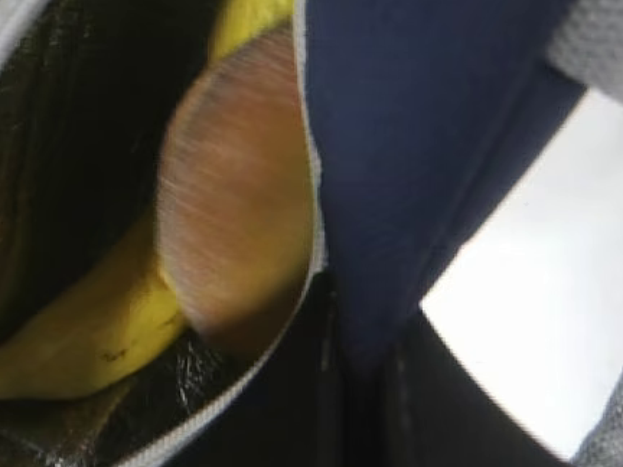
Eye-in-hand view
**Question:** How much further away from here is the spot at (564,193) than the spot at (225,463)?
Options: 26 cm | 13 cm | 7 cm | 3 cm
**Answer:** 26 cm

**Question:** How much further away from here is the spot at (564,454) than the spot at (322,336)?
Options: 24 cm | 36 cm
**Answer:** 24 cm

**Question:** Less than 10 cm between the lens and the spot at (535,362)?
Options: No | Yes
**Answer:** No

